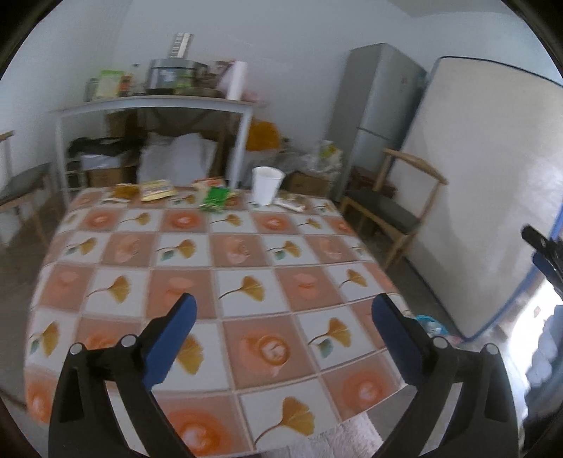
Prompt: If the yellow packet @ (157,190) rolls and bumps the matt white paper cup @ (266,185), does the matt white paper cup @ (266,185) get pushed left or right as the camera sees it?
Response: right

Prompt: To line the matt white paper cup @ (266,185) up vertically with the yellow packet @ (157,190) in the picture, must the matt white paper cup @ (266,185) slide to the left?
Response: yes

